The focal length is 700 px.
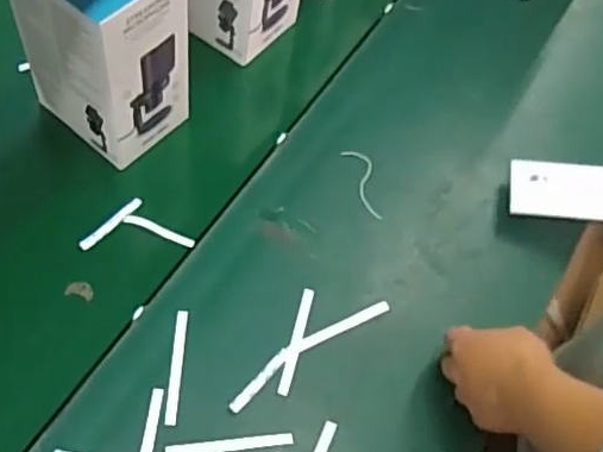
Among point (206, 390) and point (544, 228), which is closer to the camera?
point (206, 390)

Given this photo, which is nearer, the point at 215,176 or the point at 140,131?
the point at 140,131

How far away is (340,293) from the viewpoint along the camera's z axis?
74.8cm

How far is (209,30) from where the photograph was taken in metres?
0.87

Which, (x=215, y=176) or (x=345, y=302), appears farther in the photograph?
(x=215, y=176)

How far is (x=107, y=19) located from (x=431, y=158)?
42.3 centimetres

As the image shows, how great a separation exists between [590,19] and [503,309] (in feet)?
1.55

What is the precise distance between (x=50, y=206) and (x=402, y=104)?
17.73 inches

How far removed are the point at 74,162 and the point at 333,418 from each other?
395 millimetres

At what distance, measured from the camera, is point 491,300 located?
2.547 ft

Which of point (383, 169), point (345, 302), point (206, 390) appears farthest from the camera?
point (383, 169)

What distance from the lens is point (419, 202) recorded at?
82.2 centimetres

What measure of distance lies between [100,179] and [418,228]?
1.193ft

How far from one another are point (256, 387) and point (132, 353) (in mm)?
126

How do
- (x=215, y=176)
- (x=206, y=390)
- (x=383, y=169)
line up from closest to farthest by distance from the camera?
(x=206, y=390) < (x=383, y=169) < (x=215, y=176)

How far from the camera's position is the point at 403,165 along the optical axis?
84.4 centimetres

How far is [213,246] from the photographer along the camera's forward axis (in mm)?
749

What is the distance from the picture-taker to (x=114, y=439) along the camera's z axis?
637mm

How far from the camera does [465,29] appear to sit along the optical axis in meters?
0.99

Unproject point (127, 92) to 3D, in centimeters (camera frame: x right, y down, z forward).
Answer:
(-18.0, -13.8, 70.5)

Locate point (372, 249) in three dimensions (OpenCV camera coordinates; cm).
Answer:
(7.5, 2.5, 78.1)

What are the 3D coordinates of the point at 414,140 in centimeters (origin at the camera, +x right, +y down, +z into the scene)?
(13.3, -10.4, 87.0)

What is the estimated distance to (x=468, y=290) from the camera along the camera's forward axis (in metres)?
0.77
